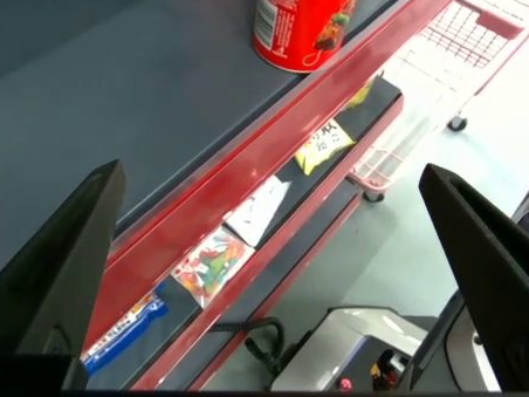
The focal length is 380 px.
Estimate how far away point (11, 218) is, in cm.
20.5
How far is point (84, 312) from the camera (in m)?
0.094
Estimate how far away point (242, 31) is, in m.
0.290
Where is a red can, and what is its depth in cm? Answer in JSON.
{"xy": [306, 2], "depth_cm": 23.3}
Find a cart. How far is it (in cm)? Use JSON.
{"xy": [476, 18], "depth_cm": 70.4}
